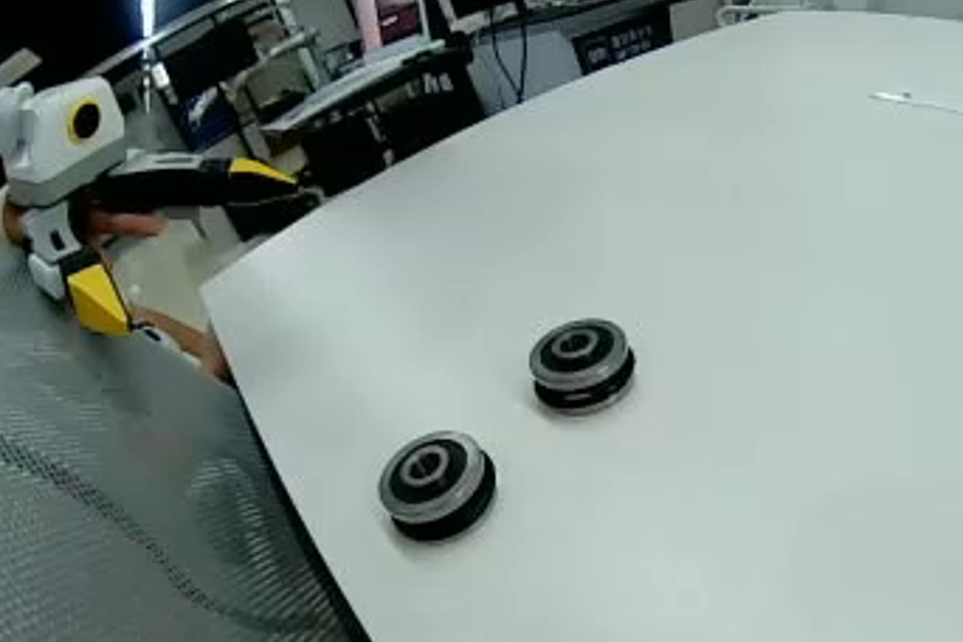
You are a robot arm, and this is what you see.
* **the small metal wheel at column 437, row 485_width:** 5.0 cm.
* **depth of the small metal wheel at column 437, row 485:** 26.3 cm.
